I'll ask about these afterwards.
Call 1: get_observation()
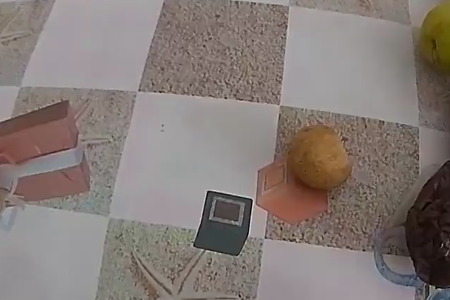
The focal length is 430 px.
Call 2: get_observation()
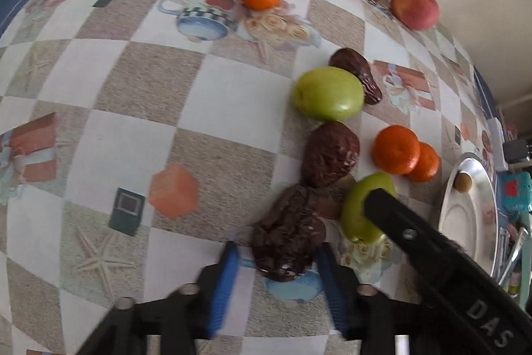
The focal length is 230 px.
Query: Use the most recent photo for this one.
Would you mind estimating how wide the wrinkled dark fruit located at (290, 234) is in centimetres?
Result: 4.9
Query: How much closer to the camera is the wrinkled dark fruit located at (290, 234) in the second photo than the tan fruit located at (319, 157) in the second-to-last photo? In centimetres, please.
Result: 4.2
